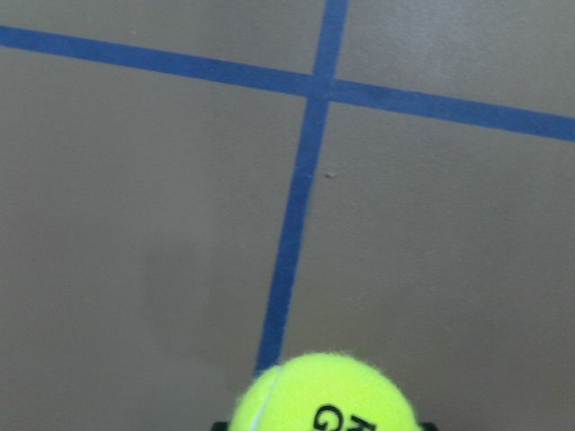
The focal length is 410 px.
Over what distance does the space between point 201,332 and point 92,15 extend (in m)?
0.16

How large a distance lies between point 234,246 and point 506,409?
13.6cm

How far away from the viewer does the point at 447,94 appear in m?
0.18

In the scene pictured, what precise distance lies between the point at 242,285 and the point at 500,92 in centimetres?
14.1

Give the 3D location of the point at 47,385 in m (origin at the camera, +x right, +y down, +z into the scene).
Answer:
(-0.113, 0.081, 0.193)

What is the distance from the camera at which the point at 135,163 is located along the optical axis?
7.59 inches

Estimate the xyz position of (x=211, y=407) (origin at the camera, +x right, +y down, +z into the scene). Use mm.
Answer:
(-34, 87, 186)

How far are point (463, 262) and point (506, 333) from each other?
0.115 ft

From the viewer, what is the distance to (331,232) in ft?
0.60

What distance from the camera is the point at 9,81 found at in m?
0.20

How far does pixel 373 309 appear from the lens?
18.1 cm

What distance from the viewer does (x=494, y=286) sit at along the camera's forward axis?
0.18 metres

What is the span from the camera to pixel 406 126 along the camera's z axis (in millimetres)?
183

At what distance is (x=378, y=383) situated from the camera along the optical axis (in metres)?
0.12

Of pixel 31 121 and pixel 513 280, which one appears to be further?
pixel 31 121

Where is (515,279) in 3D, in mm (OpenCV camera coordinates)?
(97, 28, 177)

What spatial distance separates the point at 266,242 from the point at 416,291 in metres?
0.07

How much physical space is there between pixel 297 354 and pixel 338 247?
5.1cm

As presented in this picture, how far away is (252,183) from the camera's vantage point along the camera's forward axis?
0.616ft
